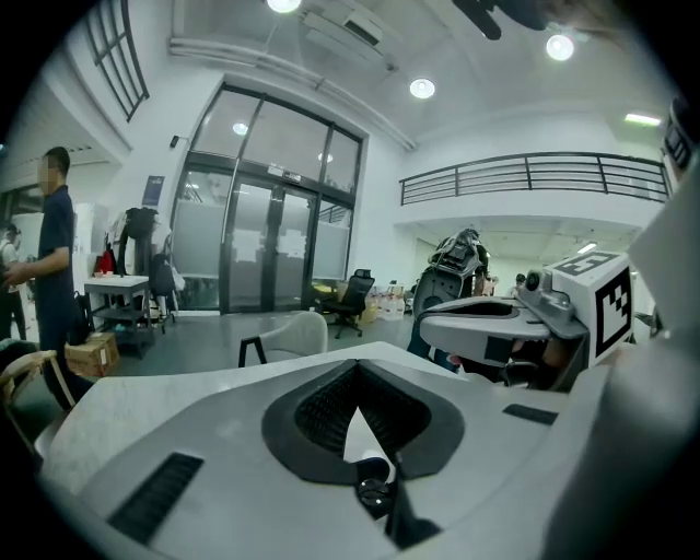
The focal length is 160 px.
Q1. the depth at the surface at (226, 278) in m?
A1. 2.37 metres

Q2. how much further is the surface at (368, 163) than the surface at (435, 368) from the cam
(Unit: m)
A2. 2.74 metres

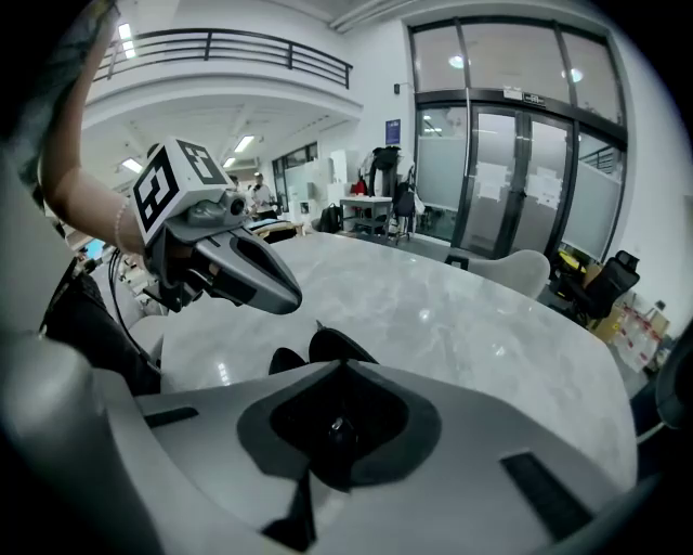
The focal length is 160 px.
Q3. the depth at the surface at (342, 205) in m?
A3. 2.27 metres

